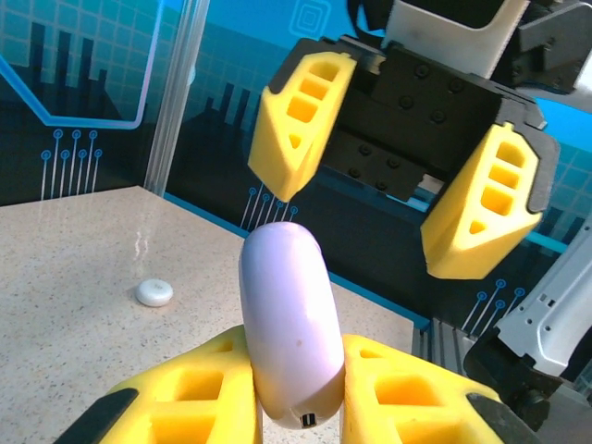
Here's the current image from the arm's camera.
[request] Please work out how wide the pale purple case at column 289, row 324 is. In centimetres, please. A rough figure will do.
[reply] The estimated width of the pale purple case at column 289, row 324 is 2 centimetres.
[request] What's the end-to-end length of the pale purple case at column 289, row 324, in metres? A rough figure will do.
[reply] The object referred to as the pale purple case at column 289, row 324 is roughly 0.04 metres long.
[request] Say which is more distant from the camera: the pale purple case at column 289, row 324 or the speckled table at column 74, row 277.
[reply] Between the pale purple case at column 289, row 324 and the speckled table at column 74, row 277, the one lying at greater depth is the speckled table.
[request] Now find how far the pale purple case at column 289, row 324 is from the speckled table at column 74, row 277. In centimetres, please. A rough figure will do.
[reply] Going straight from the speckled table at column 74, row 277 to the pale purple case at column 289, row 324 covers 53 centimetres.
